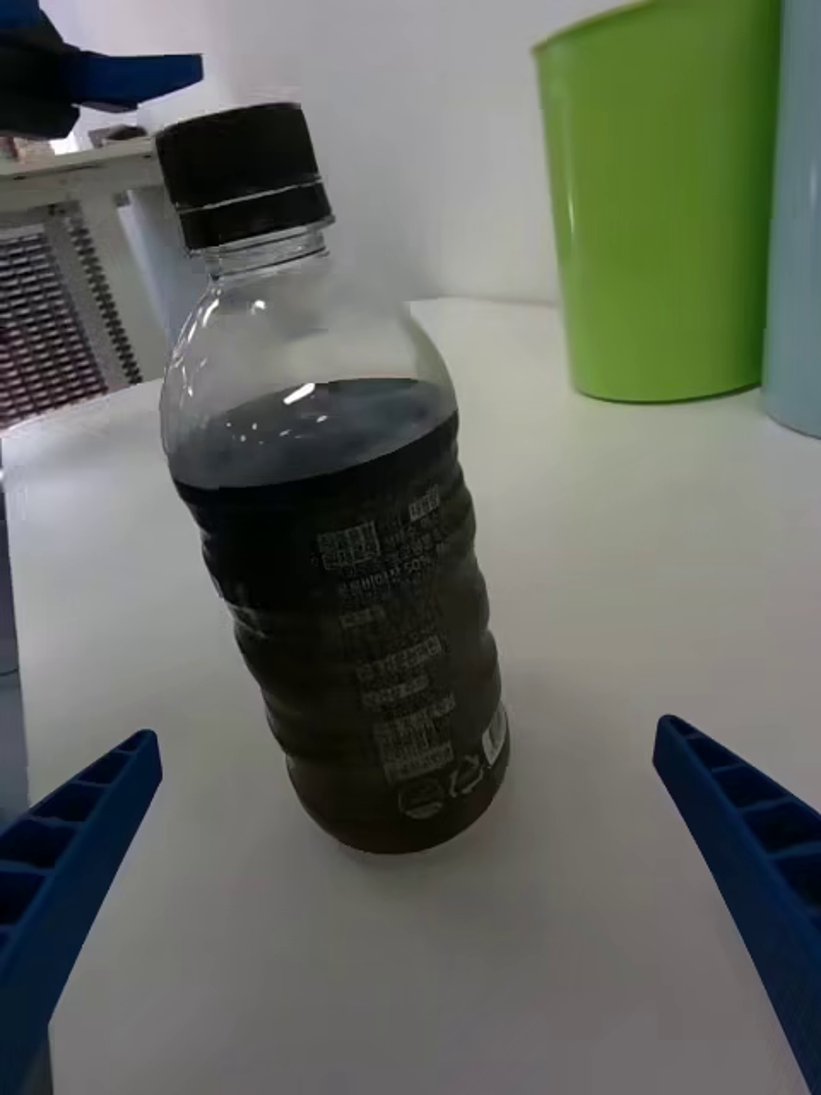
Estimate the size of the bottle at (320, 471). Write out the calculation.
Actual size: about 17.8 cm
Edges: (240, 110), (404, 850)
Size in the image = sqrt((404 - 240)^2 + (850 - 110)^2) = 758 px
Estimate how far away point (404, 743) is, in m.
0.168
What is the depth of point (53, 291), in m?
2.443
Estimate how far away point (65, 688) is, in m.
0.289
